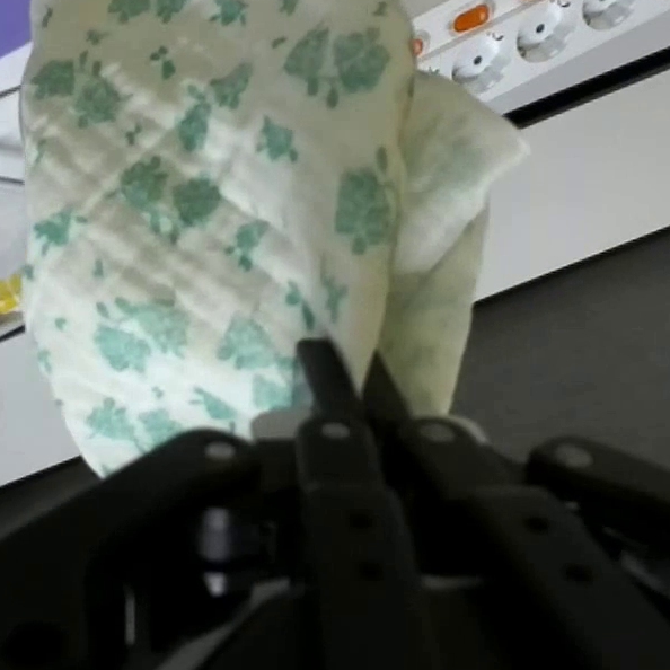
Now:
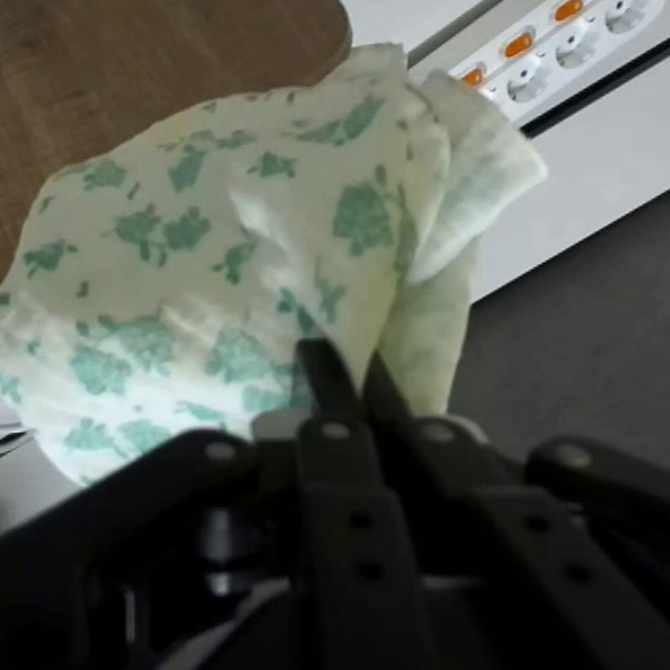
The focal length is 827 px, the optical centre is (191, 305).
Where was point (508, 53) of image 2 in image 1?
out of view
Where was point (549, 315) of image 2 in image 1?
[526, 343]
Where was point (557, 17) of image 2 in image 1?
out of view
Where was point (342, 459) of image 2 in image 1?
on the gripper
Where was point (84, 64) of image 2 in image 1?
out of view
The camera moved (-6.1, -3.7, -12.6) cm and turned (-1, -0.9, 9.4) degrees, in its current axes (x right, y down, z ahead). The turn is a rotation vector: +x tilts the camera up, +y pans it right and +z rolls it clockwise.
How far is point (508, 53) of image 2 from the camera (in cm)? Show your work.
Same point in image 1: out of view, so can't triangulate
Estimated depth ≈ 61.0 cm
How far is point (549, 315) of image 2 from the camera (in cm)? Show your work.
Same point in image 1: (526, 343)
Lens distortion: small
Without the rotation = (526, 343) rotated by (1, 0.9, -9.4) degrees = (542, 272)
Shift in y = 272 − 315 = -43 px
Pixels from centre = 272 − 305 = -33 px
Depth = (focal length × move down − pixels from centre × move ahead) / shift = (827 × (-3.7) − (-33) × (-12.6)) / (-43) = (-3059.9 − 415.8) / (-43) = -3475.7 / (-43) = 80.8 cm
